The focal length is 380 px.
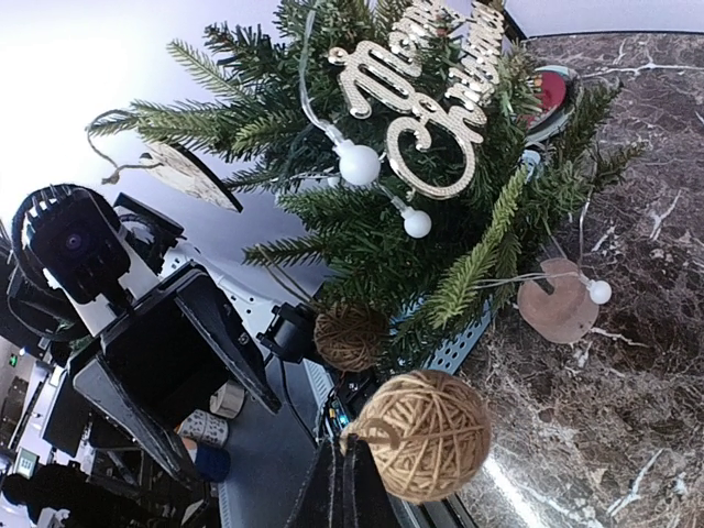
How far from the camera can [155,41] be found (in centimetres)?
52.3

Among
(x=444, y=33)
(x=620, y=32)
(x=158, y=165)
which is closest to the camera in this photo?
(x=444, y=33)

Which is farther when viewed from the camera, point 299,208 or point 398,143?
point 299,208

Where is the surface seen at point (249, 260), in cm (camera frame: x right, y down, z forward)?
(-6.4, -0.3, 25.4)

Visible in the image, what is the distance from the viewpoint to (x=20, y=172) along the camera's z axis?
516 millimetres

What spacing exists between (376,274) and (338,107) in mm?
90

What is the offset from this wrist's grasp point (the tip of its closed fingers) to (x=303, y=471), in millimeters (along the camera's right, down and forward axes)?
(-64, 284, 456)

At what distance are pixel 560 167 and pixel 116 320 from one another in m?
0.23

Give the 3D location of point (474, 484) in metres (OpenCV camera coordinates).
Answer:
(0.139, 0.231, 0.333)

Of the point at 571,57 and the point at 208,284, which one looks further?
the point at 571,57

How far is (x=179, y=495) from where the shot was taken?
2692 mm

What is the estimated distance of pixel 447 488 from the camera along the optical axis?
0.389 feet

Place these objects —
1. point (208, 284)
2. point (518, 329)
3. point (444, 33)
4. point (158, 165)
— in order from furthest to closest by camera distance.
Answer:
point (518, 329), point (158, 165), point (208, 284), point (444, 33)

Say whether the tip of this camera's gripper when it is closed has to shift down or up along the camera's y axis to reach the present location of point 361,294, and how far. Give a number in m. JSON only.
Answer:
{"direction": "up", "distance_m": 0.037}

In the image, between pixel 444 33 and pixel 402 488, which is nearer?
pixel 402 488

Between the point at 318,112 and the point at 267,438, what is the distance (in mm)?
677

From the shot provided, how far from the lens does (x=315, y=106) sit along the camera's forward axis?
0.478 ft

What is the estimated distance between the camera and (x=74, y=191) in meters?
0.13

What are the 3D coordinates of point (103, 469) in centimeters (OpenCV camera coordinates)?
(-230.2, 197.7, 277.0)

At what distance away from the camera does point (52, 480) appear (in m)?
1.80

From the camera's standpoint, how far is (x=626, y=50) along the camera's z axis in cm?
41.4

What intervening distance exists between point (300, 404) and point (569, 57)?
31.46 inches

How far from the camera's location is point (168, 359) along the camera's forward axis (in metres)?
0.19

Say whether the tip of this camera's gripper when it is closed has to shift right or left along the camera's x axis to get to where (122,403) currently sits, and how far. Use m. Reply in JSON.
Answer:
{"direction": "left", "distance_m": 0.099}

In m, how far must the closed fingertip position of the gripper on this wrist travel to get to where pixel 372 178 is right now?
0.10

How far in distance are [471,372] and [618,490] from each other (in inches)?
8.80

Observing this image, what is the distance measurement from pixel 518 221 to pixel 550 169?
0.04 meters
